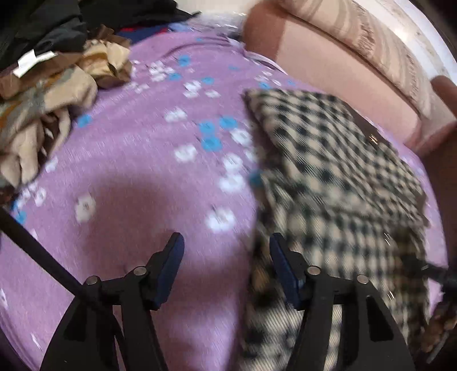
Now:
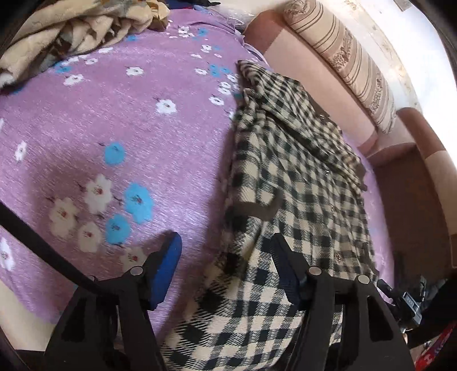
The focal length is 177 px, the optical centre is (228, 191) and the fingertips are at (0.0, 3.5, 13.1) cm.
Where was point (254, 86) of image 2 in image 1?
[280, 159]
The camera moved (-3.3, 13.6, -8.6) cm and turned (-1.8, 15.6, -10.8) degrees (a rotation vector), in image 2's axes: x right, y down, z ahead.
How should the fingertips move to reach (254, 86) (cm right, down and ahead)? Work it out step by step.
Match in image 1: (280, 159)
Lens distortion: too large to triangulate
Estimated depth ~ 23.6 cm
Right of the camera ~ 4.1 cm
Down from the camera ~ -16.2 cm
From the fingertips = (right, down, depth) - fingertips = (4.1, -16.2, 23.6) - (0.0, 3.5, 13.1) = (4.1, -19.7, 10.5) cm
If I closed now, would that point be between the fingertips? no
